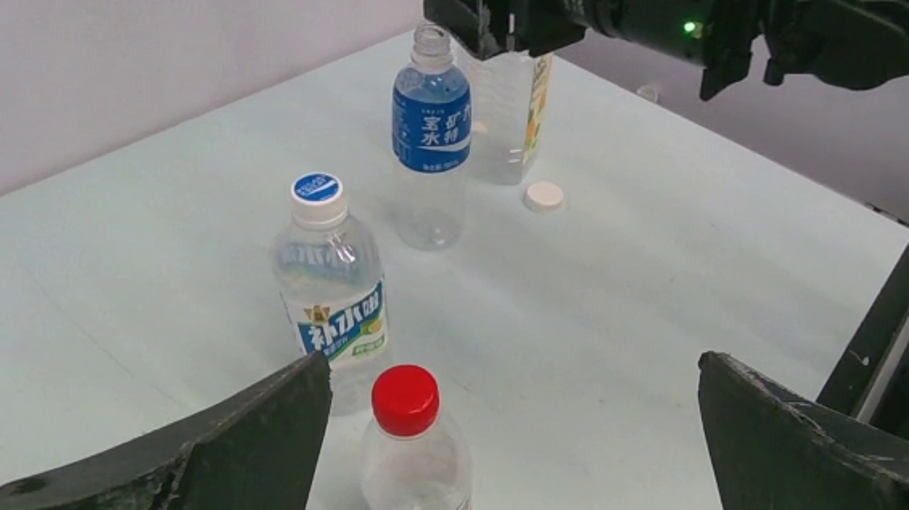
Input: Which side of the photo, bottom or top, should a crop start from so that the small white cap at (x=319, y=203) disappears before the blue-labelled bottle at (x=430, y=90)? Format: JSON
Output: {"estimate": "bottom"}
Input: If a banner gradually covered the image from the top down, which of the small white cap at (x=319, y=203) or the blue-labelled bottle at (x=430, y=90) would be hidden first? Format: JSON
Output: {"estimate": "the blue-labelled bottle"}
